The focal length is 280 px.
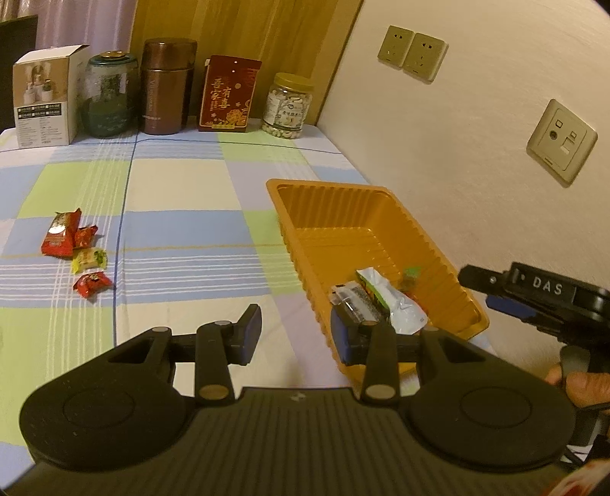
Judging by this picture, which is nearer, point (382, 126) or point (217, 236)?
point (217, 236)

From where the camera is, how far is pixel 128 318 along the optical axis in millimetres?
239

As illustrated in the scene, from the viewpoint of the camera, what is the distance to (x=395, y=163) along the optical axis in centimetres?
51.2

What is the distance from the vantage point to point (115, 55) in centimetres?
36.8

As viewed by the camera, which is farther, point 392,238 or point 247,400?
point 392,238

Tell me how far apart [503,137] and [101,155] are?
65.2cm

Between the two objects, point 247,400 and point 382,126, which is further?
point 382,126

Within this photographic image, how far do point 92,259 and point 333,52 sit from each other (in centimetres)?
67.9

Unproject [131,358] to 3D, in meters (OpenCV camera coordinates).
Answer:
(-0.053, 0.038, 0.076)

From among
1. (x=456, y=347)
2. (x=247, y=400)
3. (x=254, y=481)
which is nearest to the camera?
(x=254, y=481)

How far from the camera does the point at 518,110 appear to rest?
0.905 ft

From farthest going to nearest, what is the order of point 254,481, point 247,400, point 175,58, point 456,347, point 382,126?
point 382,126 > point 175,58 > point 456,347 > point 247,400 > point 254,481

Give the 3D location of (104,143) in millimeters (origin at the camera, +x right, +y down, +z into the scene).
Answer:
(-367, -187, 431)

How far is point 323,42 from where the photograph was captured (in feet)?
1.871

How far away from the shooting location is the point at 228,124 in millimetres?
558

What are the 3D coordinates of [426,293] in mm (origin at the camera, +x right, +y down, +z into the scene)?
(177, 70, 357)

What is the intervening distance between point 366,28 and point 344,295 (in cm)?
61.0

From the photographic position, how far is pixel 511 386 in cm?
5.0

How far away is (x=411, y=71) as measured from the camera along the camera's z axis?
1.431ft

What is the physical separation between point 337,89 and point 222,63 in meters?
0.317

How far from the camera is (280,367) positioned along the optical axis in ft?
0.826

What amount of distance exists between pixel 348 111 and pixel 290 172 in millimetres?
250

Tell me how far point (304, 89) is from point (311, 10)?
0.691 ft
